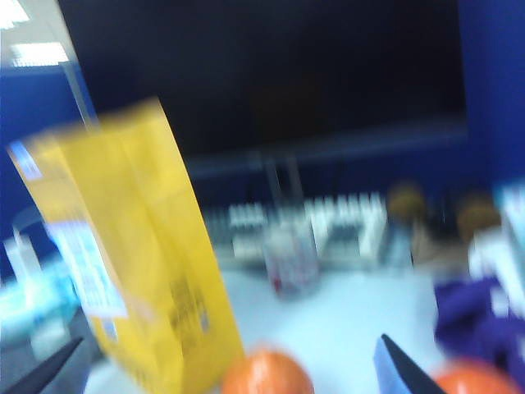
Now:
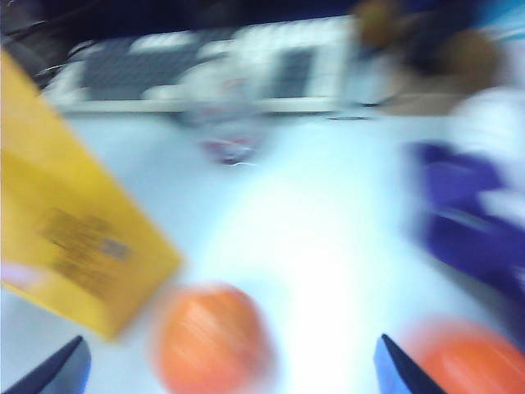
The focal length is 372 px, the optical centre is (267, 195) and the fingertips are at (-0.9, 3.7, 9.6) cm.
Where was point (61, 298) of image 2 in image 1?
[162, 343]
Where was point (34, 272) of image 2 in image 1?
[155, 314]
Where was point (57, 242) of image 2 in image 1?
[175, 297]
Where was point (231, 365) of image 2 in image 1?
out of view
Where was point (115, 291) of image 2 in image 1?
[193, 355]
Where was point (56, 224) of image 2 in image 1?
[179, 284]
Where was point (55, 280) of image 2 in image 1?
[164, 326]
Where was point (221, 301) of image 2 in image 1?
[277, 357]
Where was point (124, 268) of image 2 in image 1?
[204, 338]
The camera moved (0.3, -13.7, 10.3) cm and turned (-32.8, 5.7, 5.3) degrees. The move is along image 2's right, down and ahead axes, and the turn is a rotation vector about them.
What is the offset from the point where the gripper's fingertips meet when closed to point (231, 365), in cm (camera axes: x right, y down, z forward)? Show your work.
In image 1: out of view, so can't triangulate
Depth by eye ≈ 22.3 cm
Right of the camera = (x - centre x) * depth / focal length = (231 - 267) * 22.3 / 372 = -2.2 cm
Down from the camera = (y - centre y) * depth / focal length = (365 - 195) * 22.3 / 372 = 10.2 cm
From the fingertips = (right, down, depth) - fingertips = (-2.2, 10.2, 22.3) - (-0.9, 3.7, 9.6) = (-1.3, 6.5, 12.7) cm
Between the fingers? no
